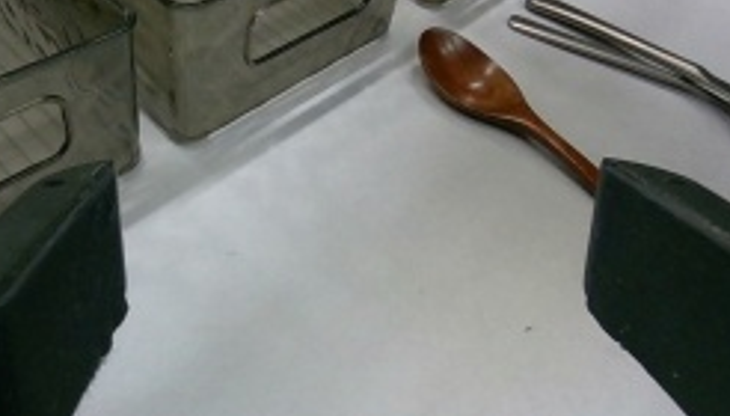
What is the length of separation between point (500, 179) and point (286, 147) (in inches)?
4.00

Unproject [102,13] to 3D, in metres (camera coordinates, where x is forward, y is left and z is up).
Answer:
(0.231, 0.099, 0.073)

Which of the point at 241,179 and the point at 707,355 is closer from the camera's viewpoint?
the point at 707,355

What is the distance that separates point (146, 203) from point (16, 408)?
20.6cm

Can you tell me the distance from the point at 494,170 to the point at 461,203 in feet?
0.095

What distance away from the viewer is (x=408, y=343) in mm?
249

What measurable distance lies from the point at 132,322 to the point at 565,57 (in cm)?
28.2

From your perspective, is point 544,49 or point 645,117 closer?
point 645,117

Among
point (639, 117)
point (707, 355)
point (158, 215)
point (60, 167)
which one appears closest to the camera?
point (707, 355)

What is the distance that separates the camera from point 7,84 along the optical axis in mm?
189

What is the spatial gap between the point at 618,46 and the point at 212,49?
0.834ft

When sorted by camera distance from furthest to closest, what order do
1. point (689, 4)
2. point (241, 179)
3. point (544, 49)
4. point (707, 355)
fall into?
point (689, 4)
point (544, 49)
point (241, 179)
point (707, 355)

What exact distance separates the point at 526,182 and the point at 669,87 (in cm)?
13.3

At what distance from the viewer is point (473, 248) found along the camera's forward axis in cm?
28.2

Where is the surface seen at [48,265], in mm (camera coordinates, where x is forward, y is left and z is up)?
(71, 36, -7)

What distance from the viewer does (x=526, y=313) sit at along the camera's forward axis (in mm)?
267

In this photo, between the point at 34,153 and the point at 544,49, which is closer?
the point at 34,153

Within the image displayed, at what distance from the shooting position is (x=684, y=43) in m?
0.415

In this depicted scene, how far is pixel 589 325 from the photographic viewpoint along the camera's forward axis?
0.886ft

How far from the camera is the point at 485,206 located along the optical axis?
0.299 m

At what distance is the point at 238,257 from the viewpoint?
0.840 ft

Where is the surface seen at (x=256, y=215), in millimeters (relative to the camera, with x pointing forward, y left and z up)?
(271, 46, -3)

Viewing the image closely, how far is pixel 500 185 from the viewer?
0.308m
